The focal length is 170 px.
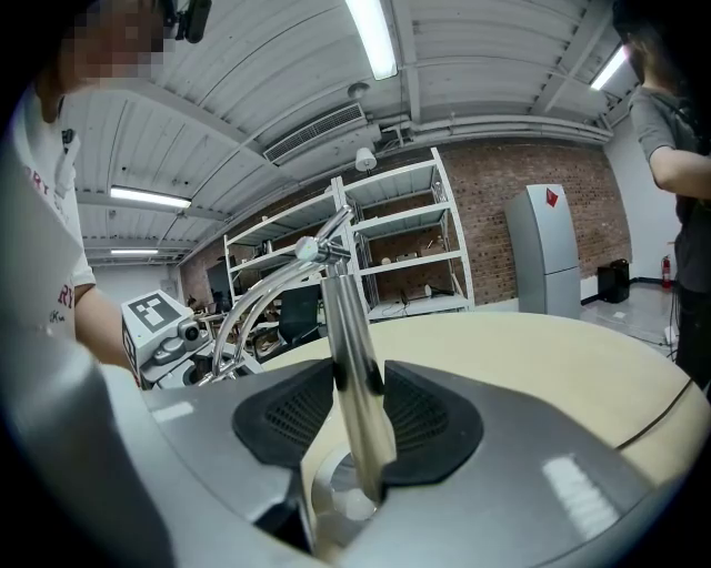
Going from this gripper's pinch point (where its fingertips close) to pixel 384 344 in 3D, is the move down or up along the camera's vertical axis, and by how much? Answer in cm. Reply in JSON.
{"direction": "down", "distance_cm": 15.6}

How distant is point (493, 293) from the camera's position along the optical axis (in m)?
1.672

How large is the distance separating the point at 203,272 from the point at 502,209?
5992 mm

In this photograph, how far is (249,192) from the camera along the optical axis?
2440mm

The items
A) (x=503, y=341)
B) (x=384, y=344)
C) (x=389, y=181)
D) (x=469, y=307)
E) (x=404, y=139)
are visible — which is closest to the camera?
(x=503, y=341)

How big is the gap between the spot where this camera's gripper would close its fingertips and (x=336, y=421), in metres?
0.222

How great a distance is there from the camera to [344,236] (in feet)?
4.903

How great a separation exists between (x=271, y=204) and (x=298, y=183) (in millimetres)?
708

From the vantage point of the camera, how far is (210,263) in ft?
10.570

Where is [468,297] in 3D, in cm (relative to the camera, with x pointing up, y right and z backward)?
(-14.4, 88.3, -121.8)

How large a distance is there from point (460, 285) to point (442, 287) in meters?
0.211

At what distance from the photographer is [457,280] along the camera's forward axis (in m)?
1.786

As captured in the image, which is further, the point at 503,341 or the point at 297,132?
the point at 297,132

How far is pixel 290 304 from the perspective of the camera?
151.1 cm

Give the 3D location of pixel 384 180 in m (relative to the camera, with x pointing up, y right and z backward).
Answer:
(0.934, 0.238, -1.417)

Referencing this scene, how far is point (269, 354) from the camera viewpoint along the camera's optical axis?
4.277ft

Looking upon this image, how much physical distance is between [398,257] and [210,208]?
3543 millimetres

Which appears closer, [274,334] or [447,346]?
[447,346]

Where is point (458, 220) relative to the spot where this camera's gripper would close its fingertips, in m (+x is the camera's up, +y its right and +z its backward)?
(0.531, 0.792, -1.071)

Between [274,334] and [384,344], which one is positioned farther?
[274,334]

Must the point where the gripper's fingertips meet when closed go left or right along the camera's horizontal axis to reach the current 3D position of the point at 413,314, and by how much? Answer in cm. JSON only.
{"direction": "right", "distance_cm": 48.1}

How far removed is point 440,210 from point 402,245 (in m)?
0.734

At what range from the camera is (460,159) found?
1633mm

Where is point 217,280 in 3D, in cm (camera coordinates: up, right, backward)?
(0.1, -257.2, -249.7)

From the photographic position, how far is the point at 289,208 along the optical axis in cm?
238.7

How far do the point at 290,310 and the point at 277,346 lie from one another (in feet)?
3.401

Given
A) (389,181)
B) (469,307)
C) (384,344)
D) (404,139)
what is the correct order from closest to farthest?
1. (384,344)
2. (469,307)
3. (389,181)
4. (404,139)
